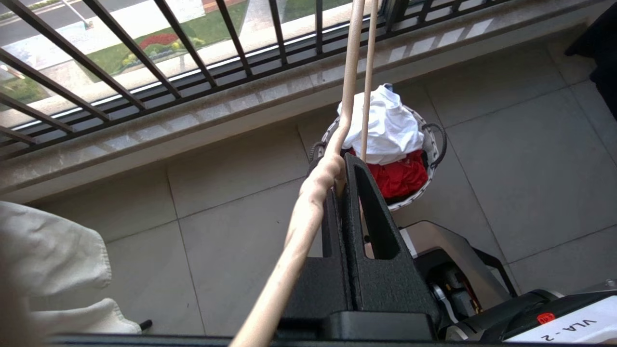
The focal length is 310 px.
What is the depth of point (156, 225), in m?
1.375
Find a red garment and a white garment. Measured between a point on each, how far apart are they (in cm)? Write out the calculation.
Red garment: pixel (402, 175), depth ≈ 98.8 cm
White garment: pixel (385, 125), depth ≈ 92.9 cm
Offset across the image ≈ 16.4 cm
Depth offset = 98.8 − 92.9 = 5.9 cm
Total distance = √(offset across the image² + depth offset²) = √(16.4² + 5.9²) = 17.4 cm
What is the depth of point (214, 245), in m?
1.356
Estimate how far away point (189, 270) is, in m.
1.342
